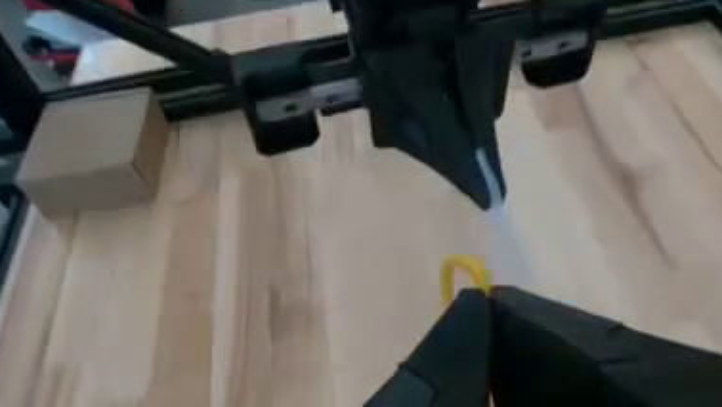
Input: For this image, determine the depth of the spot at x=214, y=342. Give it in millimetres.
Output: Looking through the camera, the spot at x=214, y=342 is about 478mm away.
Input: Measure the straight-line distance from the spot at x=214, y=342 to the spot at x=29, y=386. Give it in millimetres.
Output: As the crow flies, the spot at x=214, y=342 to the spot at x=29, y=386 is 139mm.
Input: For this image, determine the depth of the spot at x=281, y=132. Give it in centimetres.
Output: The distance from the camera to the spot at x=281, y=132 is 31.5cm.
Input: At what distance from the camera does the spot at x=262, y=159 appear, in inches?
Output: The spot at x=262, y=159 has a depth from the camera of 23.9in.
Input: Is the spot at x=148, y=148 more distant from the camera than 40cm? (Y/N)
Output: Y
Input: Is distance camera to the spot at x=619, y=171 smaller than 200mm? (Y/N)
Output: N
